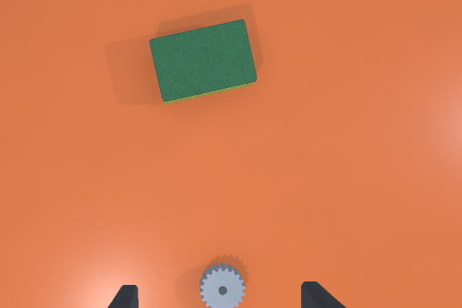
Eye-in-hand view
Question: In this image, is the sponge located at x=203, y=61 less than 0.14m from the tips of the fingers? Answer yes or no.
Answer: No.

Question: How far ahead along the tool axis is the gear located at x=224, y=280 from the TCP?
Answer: Approx. 30.9cm.

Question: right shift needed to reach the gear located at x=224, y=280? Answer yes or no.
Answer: Yes.

